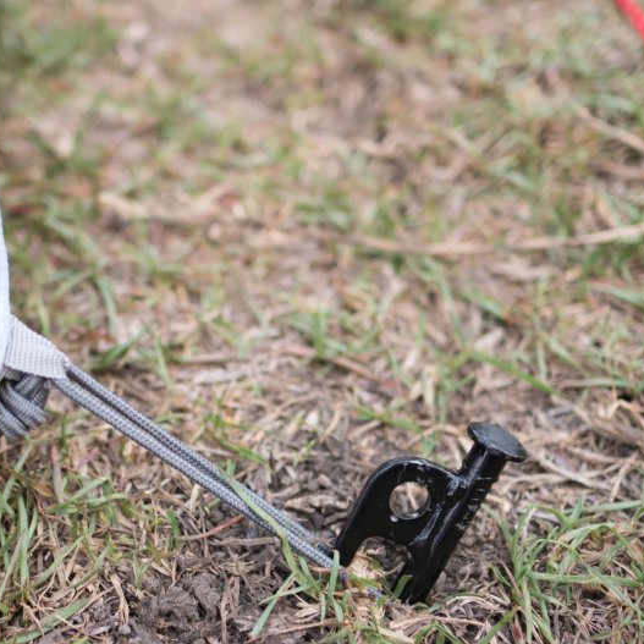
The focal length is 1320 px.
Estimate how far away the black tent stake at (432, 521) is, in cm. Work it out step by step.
Opposite edges: (513, 435), (398, 597)
Actual size ≈ 6.7 cm
Apparent size = √((513 - 398)² + (597 - 435)²) = 199 px
Depth = focal length · actual size / apparent size = 1320 · 6.7 / 199 = 44.4 cm
